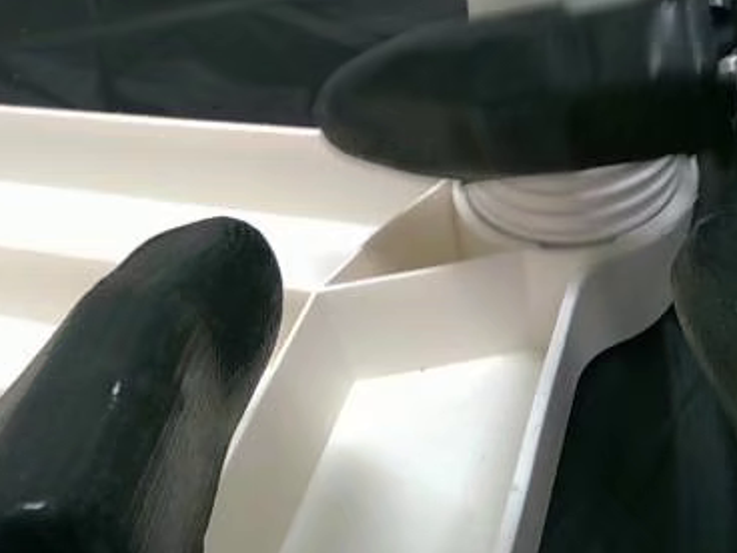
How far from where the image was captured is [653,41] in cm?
11.9

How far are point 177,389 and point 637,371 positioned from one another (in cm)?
14.0

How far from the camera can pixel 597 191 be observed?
6.48 inches

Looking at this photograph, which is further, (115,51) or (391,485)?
(115,51)

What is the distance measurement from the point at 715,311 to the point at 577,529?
0.294 ft

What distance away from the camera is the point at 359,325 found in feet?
0.625

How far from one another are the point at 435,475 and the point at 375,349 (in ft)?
0.109

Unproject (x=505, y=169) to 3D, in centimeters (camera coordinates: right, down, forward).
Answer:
(2.3, -1.8, 13.6)

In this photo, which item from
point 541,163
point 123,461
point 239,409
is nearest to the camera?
point 123,461

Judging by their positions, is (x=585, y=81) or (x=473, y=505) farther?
(x=473, y=505)

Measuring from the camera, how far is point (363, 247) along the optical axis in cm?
19.7

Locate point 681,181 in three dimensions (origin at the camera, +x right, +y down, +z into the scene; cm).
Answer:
(6.8, -2.1, 17.2)

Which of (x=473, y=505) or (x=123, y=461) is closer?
(x=123, y=461)

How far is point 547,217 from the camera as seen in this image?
171 mm

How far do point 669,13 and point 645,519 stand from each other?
0.098 meters

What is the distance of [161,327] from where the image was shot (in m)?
0.073

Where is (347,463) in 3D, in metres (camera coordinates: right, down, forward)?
(-0.005, 0.041, 0.185)

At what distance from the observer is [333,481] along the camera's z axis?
18.2 centimetres

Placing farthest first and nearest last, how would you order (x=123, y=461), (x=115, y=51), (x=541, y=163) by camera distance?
(x=115, y=51), (x=541, y=163), (x=123, y=461)

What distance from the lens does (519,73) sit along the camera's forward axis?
125 millimetres

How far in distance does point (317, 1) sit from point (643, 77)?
25.1 cm

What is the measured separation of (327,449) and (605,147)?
0.097 metres

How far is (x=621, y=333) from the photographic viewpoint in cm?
19.0
